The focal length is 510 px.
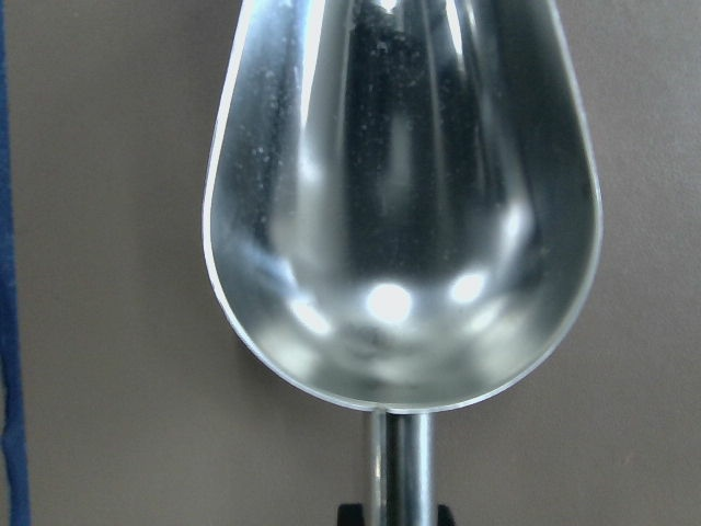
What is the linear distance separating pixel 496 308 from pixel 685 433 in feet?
0.306

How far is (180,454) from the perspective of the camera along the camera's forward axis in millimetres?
177

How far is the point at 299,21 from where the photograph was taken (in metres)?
0.141

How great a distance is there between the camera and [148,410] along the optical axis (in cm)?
17.6

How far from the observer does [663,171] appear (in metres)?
0.164

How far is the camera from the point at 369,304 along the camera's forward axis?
0.140 meters

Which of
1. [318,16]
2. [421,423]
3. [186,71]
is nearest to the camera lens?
[421,423]

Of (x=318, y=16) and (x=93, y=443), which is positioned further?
(x=93, y=443)

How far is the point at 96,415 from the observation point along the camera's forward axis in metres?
0.177

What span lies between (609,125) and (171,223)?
0.148 meters

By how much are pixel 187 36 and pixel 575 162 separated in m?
0.127

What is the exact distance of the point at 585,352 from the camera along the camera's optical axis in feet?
0.557

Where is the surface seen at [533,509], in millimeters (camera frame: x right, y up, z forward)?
(63, -85, 174)

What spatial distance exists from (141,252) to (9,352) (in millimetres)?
60

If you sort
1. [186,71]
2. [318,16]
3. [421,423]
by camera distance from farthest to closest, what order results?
[186,71] → [318,16] → [421,423]

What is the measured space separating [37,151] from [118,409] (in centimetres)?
9.2

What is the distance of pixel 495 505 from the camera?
6.85 inches

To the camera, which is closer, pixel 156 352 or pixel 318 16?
pixel 318 16

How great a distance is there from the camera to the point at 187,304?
173 millimetres

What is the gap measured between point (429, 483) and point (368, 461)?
17mm

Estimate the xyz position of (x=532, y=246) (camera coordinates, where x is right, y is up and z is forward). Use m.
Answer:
(0.049, 0.004, 0.138)

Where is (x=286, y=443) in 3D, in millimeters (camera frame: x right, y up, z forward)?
(-23, -63, 175)

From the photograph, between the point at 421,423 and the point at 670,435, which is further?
the point at 670,435
